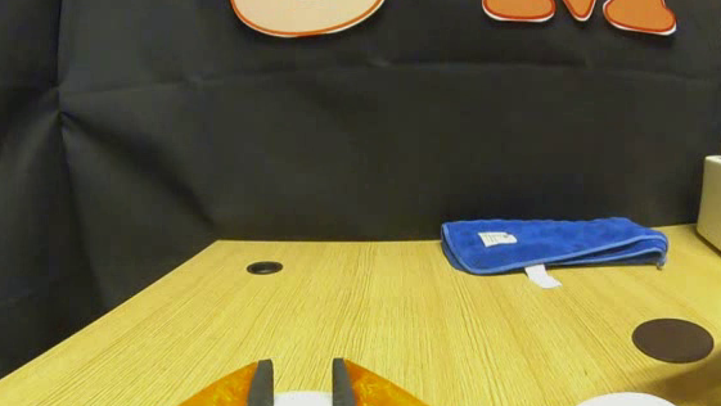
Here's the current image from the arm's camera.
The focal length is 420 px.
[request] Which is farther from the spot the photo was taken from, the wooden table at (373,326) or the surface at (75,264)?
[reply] That would be the surface at (75,264).
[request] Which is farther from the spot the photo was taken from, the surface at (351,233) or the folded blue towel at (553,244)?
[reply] That would be the surface at (351,233).
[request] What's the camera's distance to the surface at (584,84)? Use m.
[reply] Estimated at 0.576 m.
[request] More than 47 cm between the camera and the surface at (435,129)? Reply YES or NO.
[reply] YES.
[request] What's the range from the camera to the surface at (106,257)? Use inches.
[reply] The camera is 26.9 in from the surface at (106,257).
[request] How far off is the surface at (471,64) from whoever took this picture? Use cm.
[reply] Depth: 60.2 cm.
